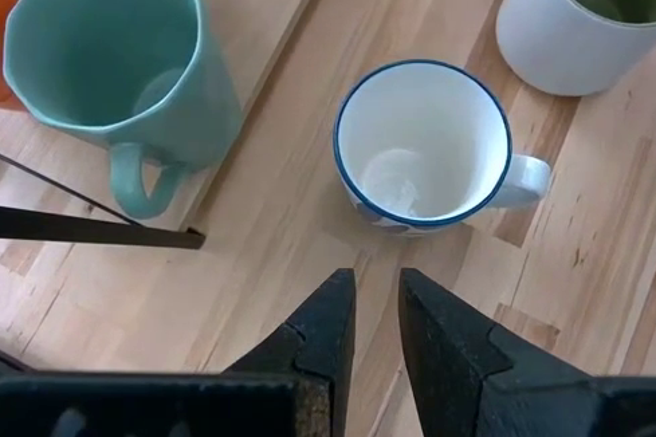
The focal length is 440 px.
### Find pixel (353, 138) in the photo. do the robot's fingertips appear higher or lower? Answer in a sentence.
The robot's fingertips are lower in the photo.

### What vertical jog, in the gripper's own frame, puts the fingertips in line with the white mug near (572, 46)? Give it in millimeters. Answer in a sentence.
For the arm to point straight at the white mug near (572, 46), its up/down shift in the end effector's frame is 61 mm up.

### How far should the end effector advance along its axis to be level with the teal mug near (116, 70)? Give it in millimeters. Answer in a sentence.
For the fingertips to be even with the teal mug near (116, 70), the arm must advance 160 mm.

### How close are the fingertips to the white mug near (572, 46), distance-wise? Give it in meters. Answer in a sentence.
The gap from the gripper tips to the white mug near (572, 46) is around 0.23 m.

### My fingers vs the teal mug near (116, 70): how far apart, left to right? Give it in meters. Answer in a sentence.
The lateral move that lines the hand up with the teal mug near (116, 70) is 0.14 m left.

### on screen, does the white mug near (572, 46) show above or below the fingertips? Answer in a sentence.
In the image, the white mug near (572, 46) is above the fingertips.

